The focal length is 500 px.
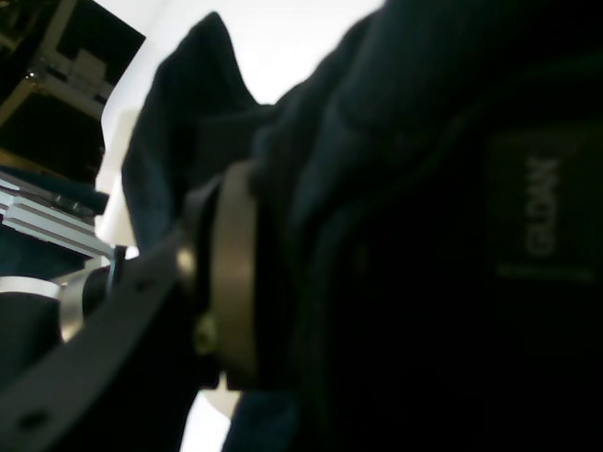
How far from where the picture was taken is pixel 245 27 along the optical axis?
53.0 centimetres

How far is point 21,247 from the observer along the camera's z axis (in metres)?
0.874

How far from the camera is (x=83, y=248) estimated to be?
933 mm

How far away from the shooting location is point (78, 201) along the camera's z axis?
94.0 centimetres

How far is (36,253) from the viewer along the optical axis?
0.889 meters

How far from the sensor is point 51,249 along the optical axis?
90.7cm

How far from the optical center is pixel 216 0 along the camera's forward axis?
2.022ft
